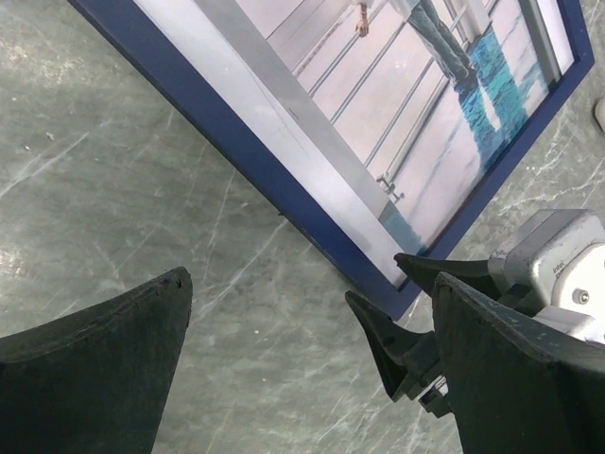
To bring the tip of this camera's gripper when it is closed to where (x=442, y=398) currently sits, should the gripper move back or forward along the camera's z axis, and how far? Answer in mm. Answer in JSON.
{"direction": "forward", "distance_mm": 74}

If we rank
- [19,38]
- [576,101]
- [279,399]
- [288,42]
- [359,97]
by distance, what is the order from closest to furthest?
1. [19,38]
2. [288,42]
3. [359,97]
4. [279,399]
5. [576,101]

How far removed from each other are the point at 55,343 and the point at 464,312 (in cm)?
9.7

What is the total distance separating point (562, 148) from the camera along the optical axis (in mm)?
440

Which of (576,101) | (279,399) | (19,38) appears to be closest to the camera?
(19,38)

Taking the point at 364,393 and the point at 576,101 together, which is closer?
the point at 364,393

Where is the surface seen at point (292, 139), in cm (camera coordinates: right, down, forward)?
(-0.6, -5.9, 27.9)

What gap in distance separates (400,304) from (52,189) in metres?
0.27

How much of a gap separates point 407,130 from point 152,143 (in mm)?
189

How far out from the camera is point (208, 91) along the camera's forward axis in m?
0.24

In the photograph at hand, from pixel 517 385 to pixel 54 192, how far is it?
0.778ft

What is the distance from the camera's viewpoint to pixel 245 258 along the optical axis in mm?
291

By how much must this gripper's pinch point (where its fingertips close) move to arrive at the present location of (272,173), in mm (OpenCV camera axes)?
(-23, -54, 123)

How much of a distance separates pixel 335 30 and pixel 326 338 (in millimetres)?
237

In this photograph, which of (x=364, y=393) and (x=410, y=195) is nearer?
(x=410, y=195)

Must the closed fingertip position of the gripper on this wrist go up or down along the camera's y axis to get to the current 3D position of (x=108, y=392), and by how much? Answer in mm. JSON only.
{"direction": "down", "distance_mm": 20}

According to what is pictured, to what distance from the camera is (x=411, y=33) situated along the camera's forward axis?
30.0cm

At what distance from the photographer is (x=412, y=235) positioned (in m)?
0.35

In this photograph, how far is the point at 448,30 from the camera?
314 mm

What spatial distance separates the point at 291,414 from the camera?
1.138ft

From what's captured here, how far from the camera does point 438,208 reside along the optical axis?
35.6 centimetres

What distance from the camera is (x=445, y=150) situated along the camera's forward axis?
1.127 feet

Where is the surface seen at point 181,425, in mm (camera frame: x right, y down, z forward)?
(-88, 144, 300)

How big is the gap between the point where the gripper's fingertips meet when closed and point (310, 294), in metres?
0.18

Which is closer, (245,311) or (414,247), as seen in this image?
(245,311)

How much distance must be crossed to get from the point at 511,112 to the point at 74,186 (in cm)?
35.9

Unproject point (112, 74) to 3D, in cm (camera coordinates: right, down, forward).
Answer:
(-10.3, -8.3, 22.7)
